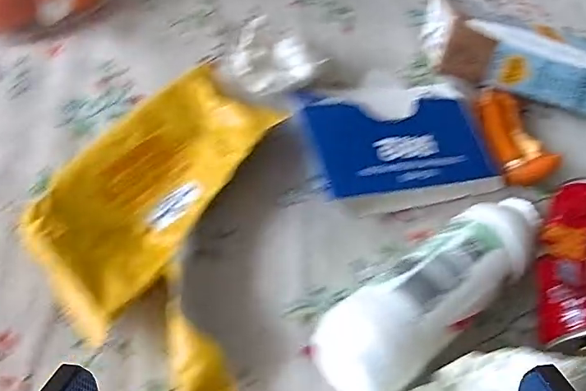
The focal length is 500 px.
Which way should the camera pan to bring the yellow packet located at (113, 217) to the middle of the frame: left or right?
left
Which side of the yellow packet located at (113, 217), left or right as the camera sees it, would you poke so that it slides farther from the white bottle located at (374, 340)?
right
